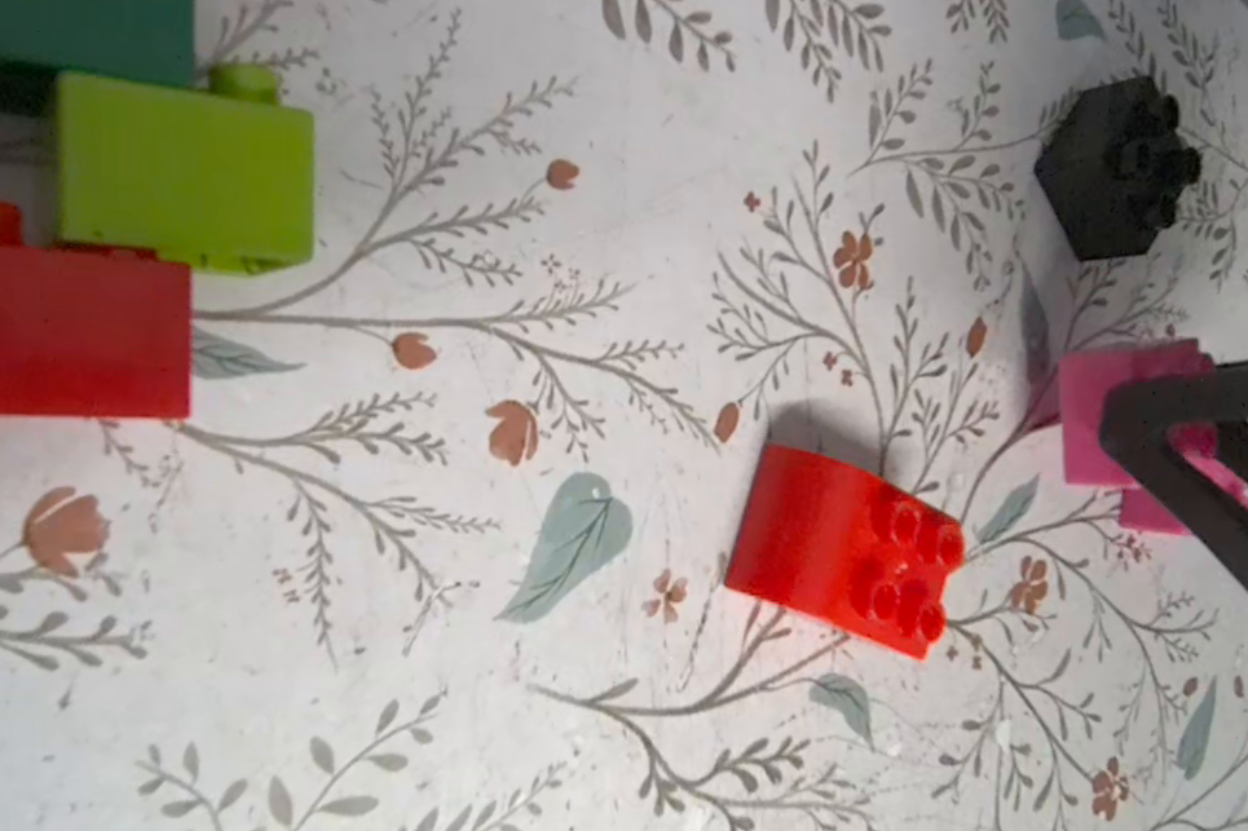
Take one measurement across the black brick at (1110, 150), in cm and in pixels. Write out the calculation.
Real span ≈ 4.3 cm
Opposite edges: (1085, 90), (1151, 246)
Apparent span = √((1151 - 1085)² + (246 - 90)²) = 169 px
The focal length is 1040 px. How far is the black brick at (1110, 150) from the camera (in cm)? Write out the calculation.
Depth = focal length · real span / apparent span = 1040 · 4.3 / 169 = 26.5 cm
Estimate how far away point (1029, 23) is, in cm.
27.2
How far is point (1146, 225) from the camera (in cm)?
27.3
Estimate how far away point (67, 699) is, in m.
0.158
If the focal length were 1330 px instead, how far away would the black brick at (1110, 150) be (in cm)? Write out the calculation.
Depth = focal length · real span / apparent span = 1330 · 4.3 / 169 = 33.8 cm
